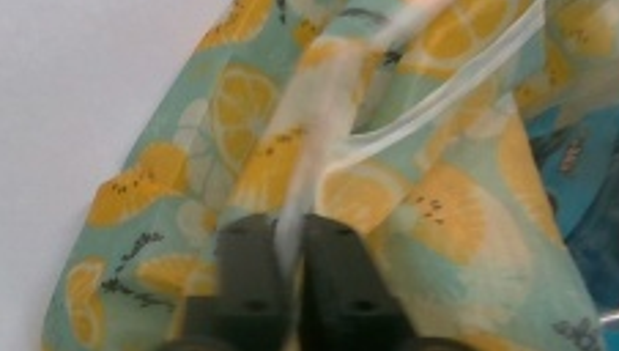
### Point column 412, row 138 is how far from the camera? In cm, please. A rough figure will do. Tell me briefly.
The camera depth at point column 412, row 138 is 14 centimetres.

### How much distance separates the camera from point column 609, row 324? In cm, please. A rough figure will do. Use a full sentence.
From where the picture was taken, point column 609, row 324 is about 12 centimetres away.

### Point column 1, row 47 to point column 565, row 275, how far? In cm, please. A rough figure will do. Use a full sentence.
The Euclidean distance from point column 1, row 47 to point column 565, row 275 measures 20 centimetres.

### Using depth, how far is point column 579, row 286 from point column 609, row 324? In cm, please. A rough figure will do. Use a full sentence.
The direct distance between point column 579, row 286 and point column 609, row 324 works out to 1 centimetre.

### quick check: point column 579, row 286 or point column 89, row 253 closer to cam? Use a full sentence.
Comparing point column 579, row 286 with point column 89, row 253, the nearer to the camera is point column 579, row 286.

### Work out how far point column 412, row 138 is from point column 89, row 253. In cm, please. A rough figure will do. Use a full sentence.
A straight line from point column 412, row 138 to point column 89, row 253 would be 11 centimetres long.

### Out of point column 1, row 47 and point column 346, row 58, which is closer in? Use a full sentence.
Of point column 1, row 47 and point column 346, row 58, the camera is closer to point column 346, row 58.

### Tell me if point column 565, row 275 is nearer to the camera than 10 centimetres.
Nope

